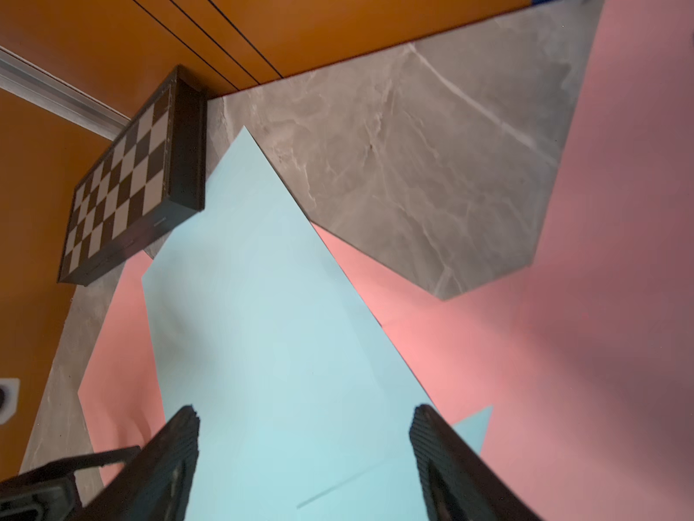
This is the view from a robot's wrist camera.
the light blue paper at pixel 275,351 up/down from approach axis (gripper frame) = down: 2.3 inches
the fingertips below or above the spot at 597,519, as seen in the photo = above
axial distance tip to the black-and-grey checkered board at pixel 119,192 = 11.2 inches
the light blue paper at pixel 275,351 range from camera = 8.0 inches
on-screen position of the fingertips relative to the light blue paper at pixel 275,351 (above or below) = below
